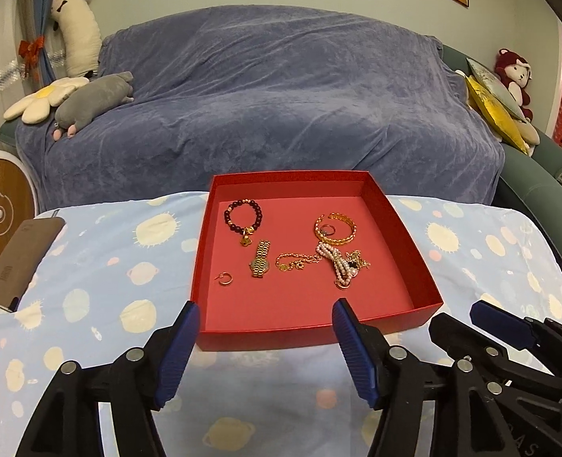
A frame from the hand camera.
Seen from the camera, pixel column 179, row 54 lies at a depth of 37 inches.
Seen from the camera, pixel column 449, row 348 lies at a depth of 4 inches.
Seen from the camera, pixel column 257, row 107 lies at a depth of 30 inches.
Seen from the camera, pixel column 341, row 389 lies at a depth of 7 inches.
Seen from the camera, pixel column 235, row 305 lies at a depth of 10 inches.
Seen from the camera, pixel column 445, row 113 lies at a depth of 35 inches.
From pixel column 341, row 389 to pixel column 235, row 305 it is 5 inches.
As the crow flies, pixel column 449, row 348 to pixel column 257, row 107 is 32 inches.
